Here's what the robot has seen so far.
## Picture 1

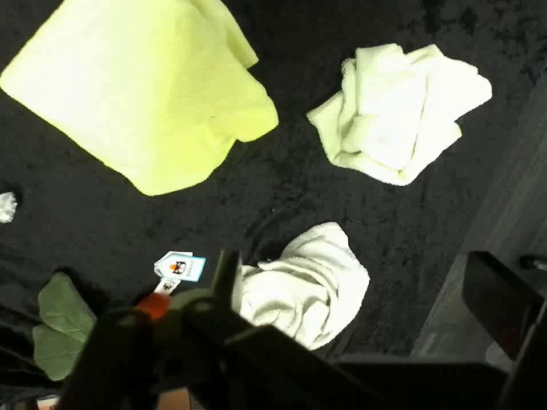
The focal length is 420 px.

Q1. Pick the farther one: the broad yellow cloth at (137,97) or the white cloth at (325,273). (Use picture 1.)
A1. white cloth

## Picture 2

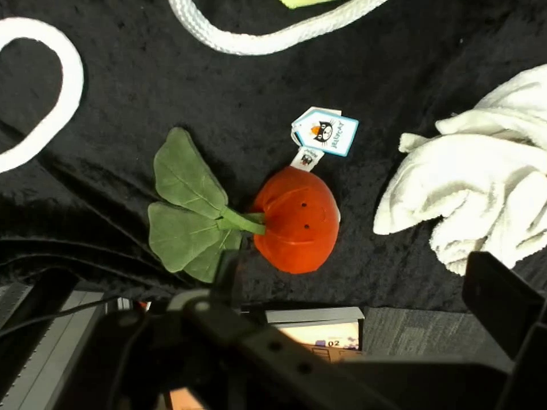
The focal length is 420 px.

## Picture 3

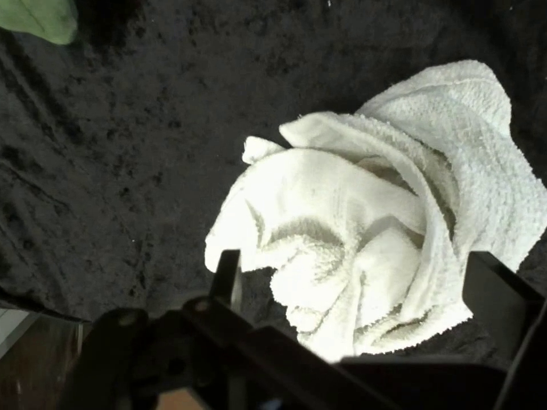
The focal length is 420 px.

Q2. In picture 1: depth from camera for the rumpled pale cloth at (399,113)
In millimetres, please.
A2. 390

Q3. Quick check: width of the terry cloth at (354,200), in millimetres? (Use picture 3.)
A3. 146

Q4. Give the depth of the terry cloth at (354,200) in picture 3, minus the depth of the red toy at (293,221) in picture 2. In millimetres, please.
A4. -115

